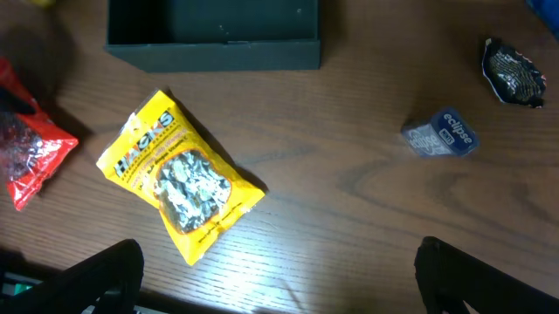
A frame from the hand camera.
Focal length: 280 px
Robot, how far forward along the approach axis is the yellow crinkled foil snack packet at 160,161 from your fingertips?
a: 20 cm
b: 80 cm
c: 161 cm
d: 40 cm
a: 20 cm
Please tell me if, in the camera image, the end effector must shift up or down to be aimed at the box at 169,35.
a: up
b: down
a: up
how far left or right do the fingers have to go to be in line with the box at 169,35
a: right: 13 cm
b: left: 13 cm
b: left: 13 cm
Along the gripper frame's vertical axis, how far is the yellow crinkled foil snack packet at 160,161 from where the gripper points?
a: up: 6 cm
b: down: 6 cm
b: down: 6 cm
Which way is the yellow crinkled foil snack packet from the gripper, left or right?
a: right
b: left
b: left
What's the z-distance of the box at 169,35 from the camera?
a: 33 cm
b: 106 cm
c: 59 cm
a: 33 cm
